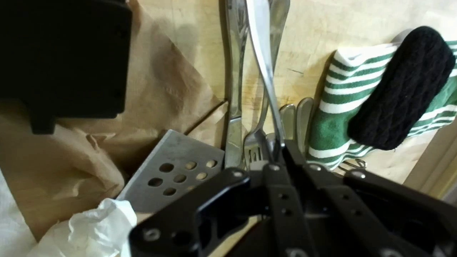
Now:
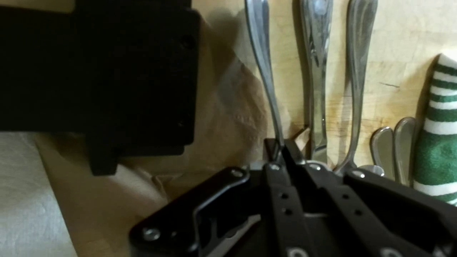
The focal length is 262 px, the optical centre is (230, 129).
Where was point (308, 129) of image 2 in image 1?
[227, 102]
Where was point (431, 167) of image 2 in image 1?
[321, 136]
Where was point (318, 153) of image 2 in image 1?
[234, 122]
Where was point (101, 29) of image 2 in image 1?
[42, 15]
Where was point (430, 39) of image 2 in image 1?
[329, 37]
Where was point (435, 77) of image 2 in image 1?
[330, 68]
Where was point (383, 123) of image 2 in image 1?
[289, 101]
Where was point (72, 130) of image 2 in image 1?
[14, 96]
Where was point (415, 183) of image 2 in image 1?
[309, 148]
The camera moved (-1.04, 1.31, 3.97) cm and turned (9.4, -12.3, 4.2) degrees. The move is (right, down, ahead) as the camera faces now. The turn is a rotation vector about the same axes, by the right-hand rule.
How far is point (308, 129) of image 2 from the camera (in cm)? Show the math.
Same point in image 1: (227, 102)
Lens distortion: small
With the camera's turn undone = (227, 102) rotated by (-9.4, 12.3, -4.2) degrees = (284, 143)
Shift in x = 284 − 308 = -24 px
Pixels from centre = 284 − 230 = 54 px
Depth = (focal length × move right − pixels from centre × move ahead) / shift = (262 × (-1.04) − 54 × 3.97) / (-24) = (-272.48 − 214.38) / (-24) = -486.86 / (-24) = 20.3 cm
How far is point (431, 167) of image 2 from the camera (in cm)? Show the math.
Same point in image 1: (321, 136)
Lens distortion: small
With the camera's turn undone = (321, 136) rotated by (-9.4, 12.3, -4.2) degrees = (395, 173)
Shift in x = 395 − 431 = -36 px
Pixels from centre = 395 − 230 = 165 px
Depth = (focal length × move right − pixels from centre × move ahead) / shift = (262 × (-1.04) − 165 × 3.97) / (-36) = (-272.48 − 655.05) / (-36) = -927.53 / (-36) = 25.8 cm
